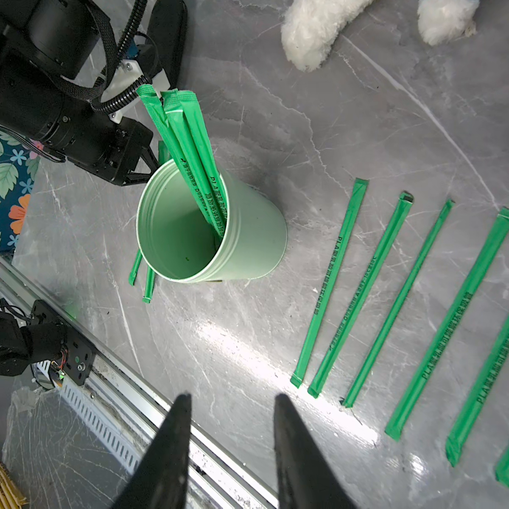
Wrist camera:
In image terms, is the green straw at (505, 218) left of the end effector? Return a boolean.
false
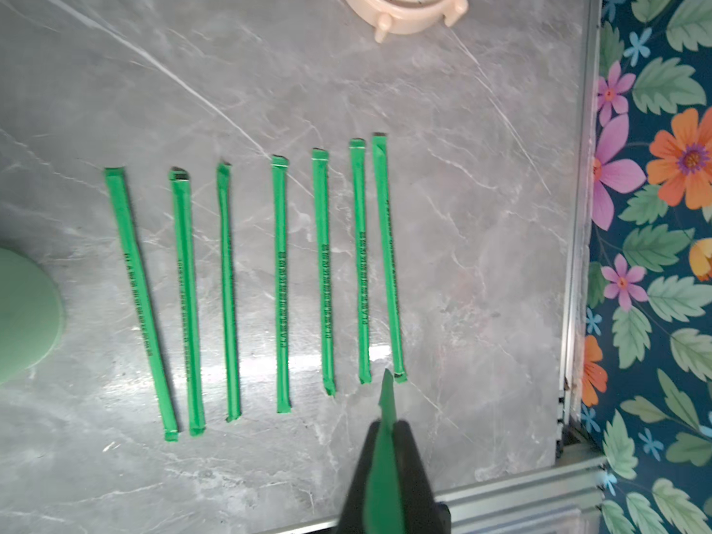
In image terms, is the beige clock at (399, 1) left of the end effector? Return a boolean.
false
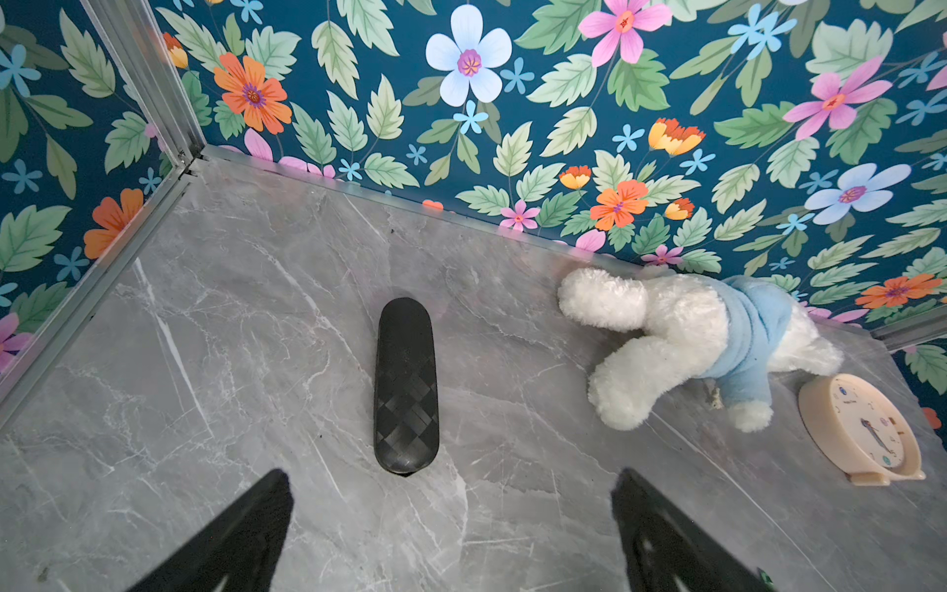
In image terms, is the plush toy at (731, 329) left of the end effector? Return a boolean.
false
